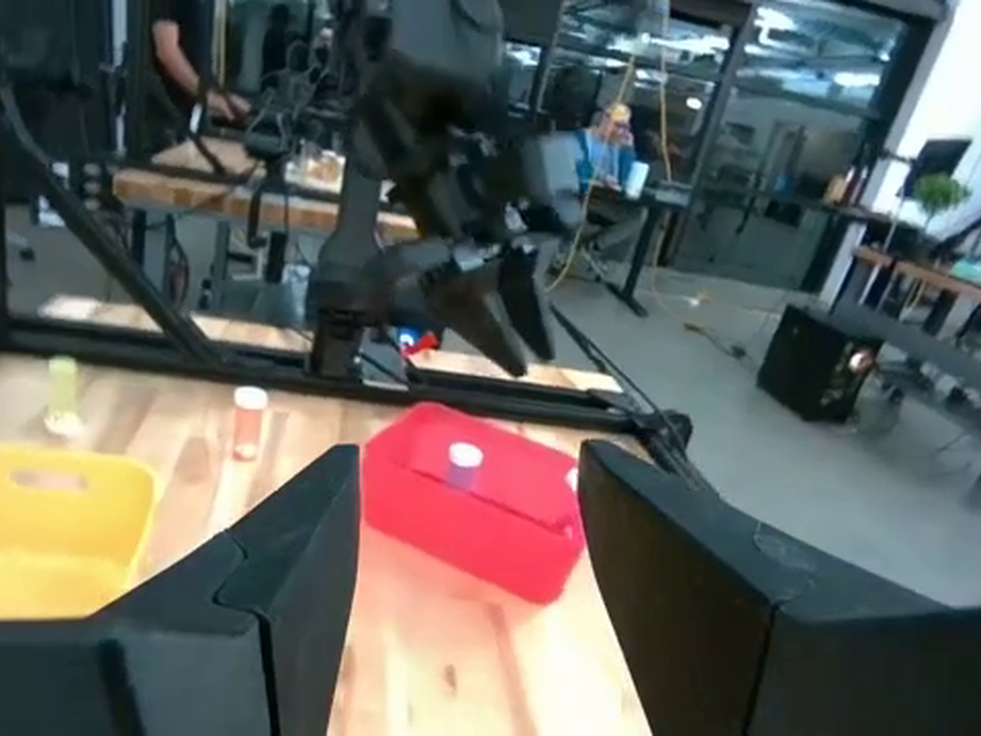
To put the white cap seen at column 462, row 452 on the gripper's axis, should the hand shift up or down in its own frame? down
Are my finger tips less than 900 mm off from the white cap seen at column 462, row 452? yes
